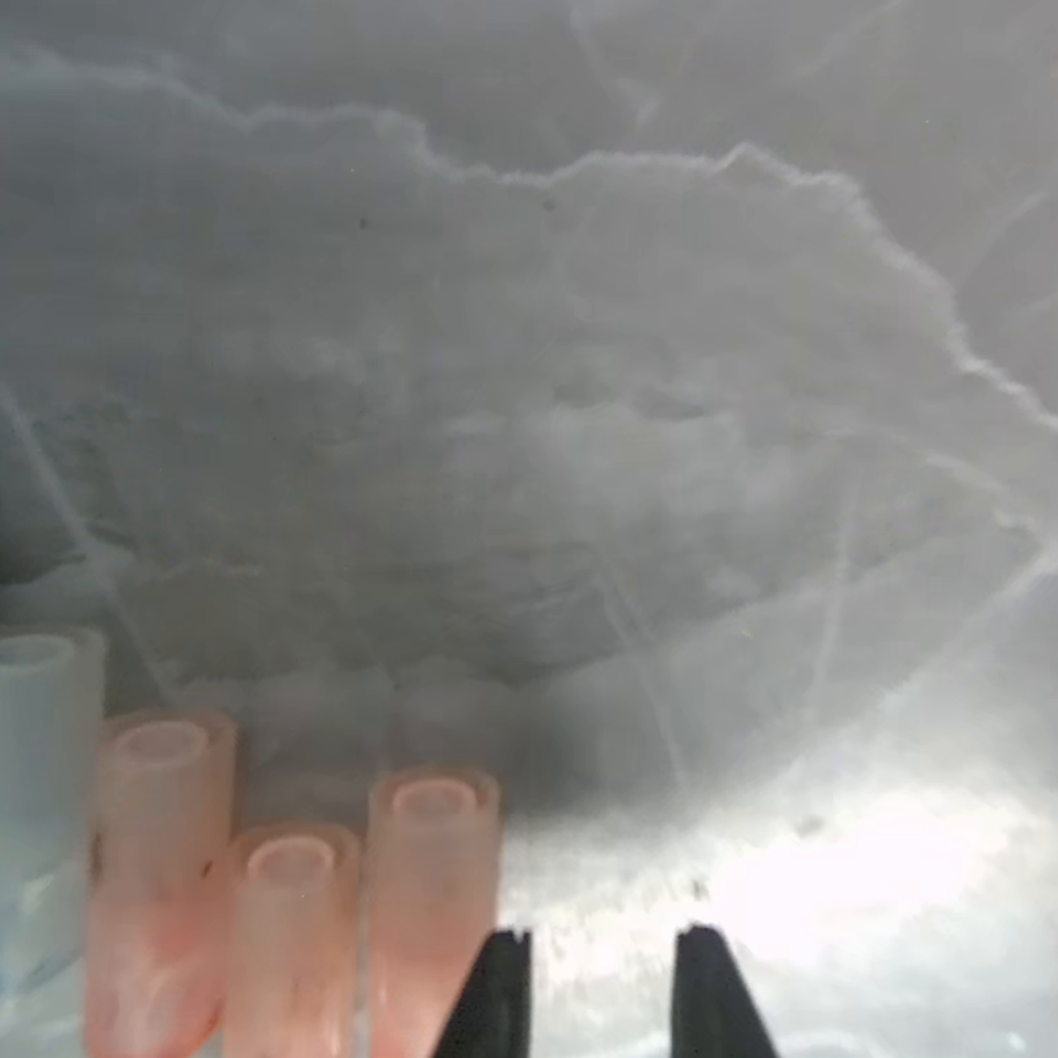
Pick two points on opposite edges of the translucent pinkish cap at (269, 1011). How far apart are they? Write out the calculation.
Physical size ≈ 1.5 cm
Endpoints: (221, 1009), (352, 1015)
Size in pixels = √((352 − 221)² + (1015 − 1009)²) = 131 px
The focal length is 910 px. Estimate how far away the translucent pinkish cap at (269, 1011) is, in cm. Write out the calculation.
Distance = focal length × physical size ÷ size in pixels = 910 × 1.5 ÷ 131 = 10.4 cm
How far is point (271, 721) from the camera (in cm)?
11.3
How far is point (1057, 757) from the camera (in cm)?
11.8
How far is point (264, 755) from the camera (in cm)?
11.3
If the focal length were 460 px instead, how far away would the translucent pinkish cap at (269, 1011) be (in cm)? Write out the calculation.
Distance = focal length × physical size ÷ size in pixels = 460 × 1.5 ÷ 131 = 5.3 cm
